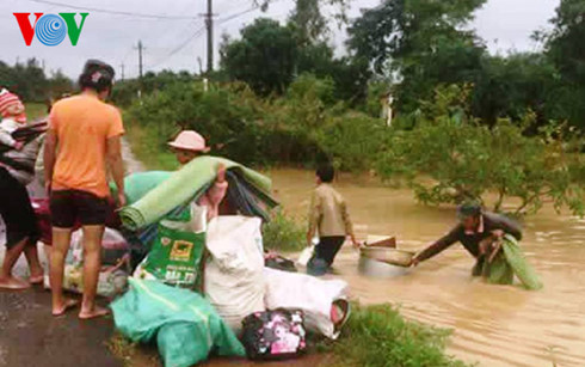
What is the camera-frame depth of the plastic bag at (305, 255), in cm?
672.5
